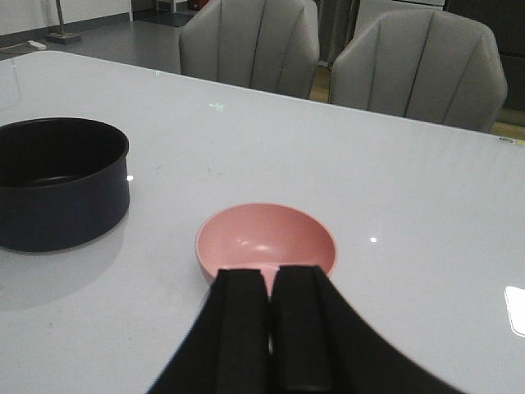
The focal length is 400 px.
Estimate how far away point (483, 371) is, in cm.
35.2
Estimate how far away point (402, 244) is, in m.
0.494
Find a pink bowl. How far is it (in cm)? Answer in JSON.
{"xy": [257, 235], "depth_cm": 45.4}
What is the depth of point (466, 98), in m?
1.145
